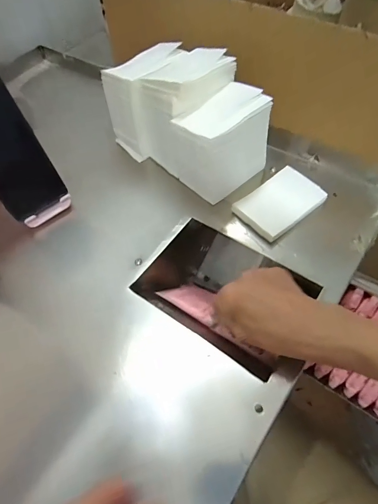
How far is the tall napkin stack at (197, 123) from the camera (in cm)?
42.4
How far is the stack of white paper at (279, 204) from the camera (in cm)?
40.7
